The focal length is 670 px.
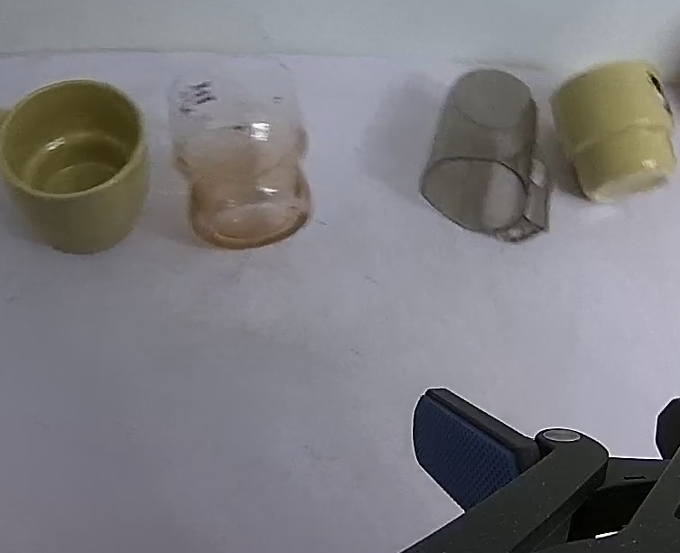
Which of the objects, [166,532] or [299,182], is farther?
[299,182]

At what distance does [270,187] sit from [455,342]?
5.94 inches

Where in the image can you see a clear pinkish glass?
(243,160)

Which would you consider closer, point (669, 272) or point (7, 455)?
point (7, 455)

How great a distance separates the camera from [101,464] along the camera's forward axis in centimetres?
34.4

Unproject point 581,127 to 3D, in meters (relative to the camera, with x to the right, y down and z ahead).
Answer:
(0.161, -0.092, 0.415)

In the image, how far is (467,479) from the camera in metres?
0.113

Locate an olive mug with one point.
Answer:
(71, 164)

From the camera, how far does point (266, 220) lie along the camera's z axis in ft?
1.383

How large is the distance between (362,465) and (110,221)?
203mm

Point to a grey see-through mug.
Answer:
(486, 151)

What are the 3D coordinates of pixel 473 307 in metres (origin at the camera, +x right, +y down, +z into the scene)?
(0.082, 0.020, 0.404)

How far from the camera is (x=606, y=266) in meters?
0.421

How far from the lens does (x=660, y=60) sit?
19.65 inches

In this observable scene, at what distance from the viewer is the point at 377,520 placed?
1.113 ft

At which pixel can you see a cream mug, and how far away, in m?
[615,130], 0.403 m

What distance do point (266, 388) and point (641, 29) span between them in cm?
39.5

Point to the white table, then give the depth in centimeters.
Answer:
(216, 332), 38.8 centimeters

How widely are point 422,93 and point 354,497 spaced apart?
0.293 m

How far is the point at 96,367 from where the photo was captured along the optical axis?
37.1 centimetres

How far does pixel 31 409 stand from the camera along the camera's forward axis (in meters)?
0.355

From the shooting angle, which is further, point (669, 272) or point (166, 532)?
point (669, 272)
